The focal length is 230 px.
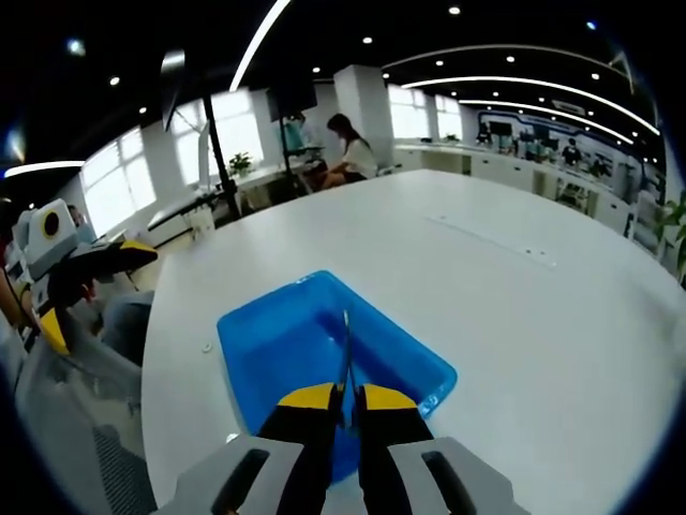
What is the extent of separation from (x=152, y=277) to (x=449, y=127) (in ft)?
24.54

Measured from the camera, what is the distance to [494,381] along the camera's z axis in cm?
15.0

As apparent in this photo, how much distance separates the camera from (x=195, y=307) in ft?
0.96

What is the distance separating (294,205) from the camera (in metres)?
0.67

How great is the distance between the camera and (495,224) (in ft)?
1.32

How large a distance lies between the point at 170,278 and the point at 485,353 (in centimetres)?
56.8

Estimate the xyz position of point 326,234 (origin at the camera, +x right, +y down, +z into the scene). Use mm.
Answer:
(-39, -80, 443)

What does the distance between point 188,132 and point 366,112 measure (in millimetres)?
3206

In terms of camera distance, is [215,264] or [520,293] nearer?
[520,293]

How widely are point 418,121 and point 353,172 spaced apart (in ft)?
14.50

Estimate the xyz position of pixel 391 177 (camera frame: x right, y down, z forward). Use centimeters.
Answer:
(19.3, -41.1, 88.1)

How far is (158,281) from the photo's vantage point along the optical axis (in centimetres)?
39.2

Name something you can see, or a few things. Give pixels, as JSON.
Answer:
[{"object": "tweezers", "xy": [347, 357]}]

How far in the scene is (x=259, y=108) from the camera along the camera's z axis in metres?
3.23

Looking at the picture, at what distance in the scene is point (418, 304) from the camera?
248 millimetres

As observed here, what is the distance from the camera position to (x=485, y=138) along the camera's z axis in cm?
406.2

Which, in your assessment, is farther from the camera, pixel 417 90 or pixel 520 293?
pixel 417 90

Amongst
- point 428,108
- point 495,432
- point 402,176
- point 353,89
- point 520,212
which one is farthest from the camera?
point 428,108
